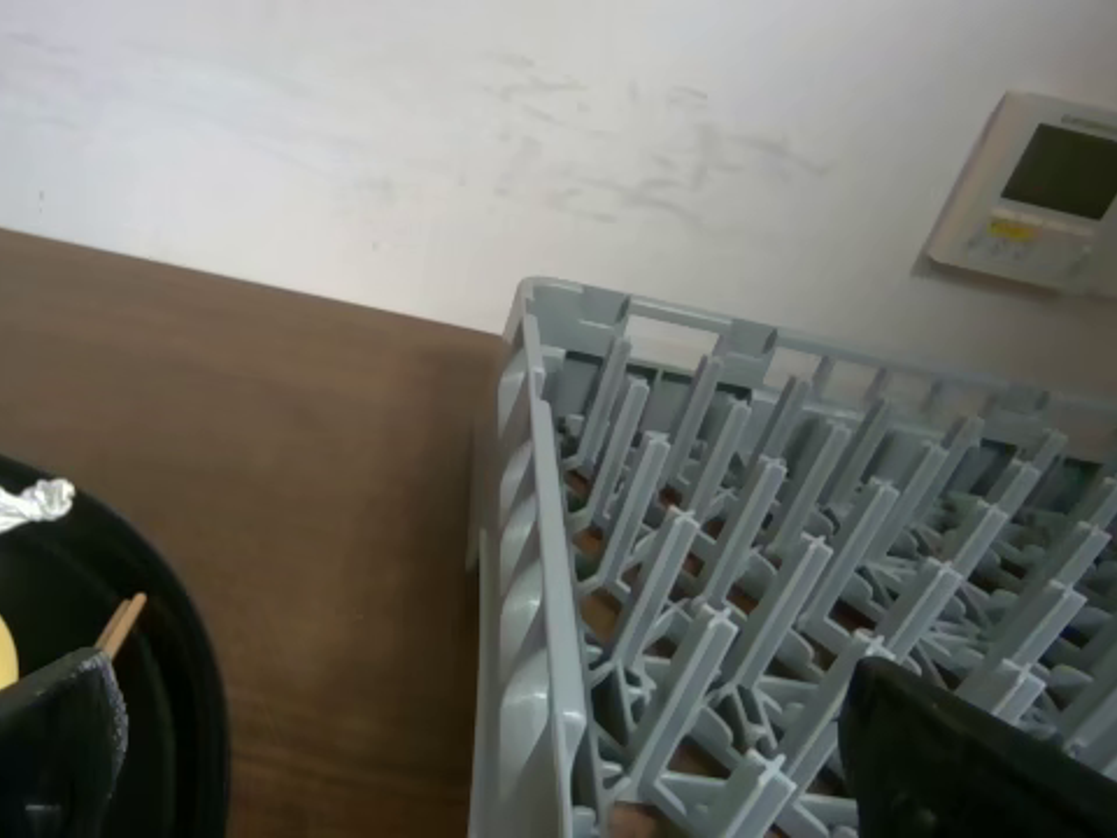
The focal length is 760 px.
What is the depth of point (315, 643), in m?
0.311
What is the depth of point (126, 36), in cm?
52.6
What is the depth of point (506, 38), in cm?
51.8
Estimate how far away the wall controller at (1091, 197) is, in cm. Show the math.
Actual size ≈ 13.0 cm
Endpoints: (1070, 291), (1111, 112)
Size in the image = √((1111 - 1070)² + (291 - 112)²) = 184 px
Distance from the camera = focal length × actual size / size in the image = 760 × 13.0 / 184 = 53.7 cm
